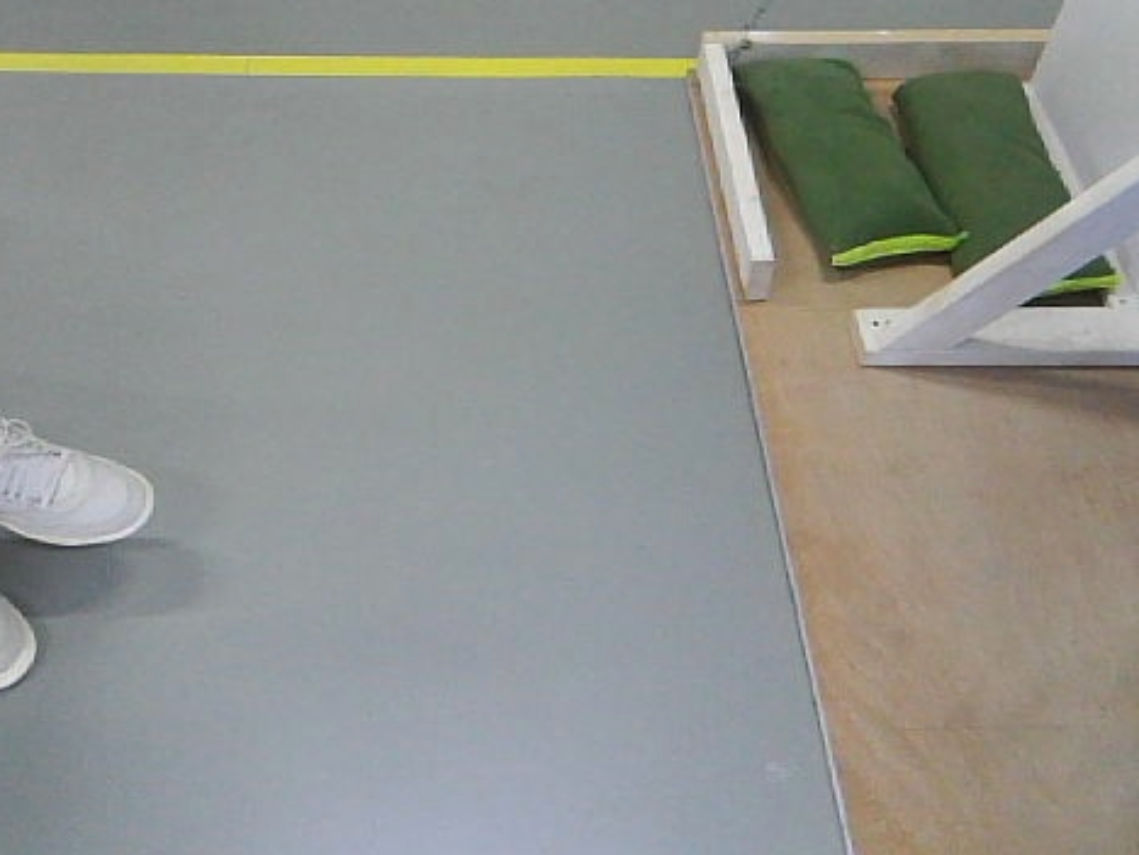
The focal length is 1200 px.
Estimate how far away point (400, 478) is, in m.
1.563
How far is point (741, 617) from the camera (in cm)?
141.4
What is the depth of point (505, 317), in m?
1.746
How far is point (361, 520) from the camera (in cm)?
151.0
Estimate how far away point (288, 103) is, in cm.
203.0
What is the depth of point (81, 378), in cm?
167.6
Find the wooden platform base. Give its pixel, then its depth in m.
(989, 546), 1.470 m
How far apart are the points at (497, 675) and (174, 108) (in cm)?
119.7
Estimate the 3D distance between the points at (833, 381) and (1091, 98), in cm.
61.5
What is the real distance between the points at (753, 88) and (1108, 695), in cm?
105.3
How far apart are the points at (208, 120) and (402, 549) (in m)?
0.909
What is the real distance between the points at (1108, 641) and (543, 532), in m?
0.660
